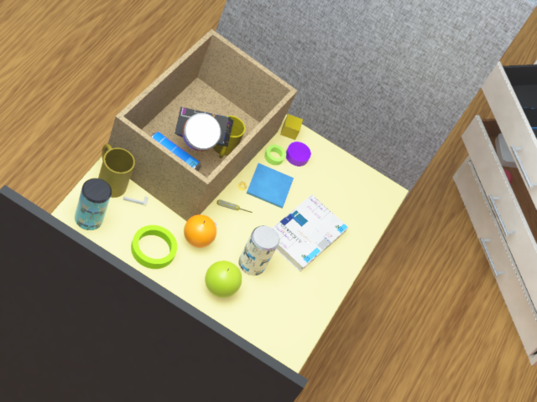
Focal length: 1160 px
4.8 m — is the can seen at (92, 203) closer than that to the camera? yes
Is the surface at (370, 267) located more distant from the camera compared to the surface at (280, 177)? yes
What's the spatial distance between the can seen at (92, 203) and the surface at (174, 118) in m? 0.42 m
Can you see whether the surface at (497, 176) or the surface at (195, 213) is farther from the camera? the surface at (497, 176)
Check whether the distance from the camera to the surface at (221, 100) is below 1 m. no
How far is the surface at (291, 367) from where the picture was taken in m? 2.56 m
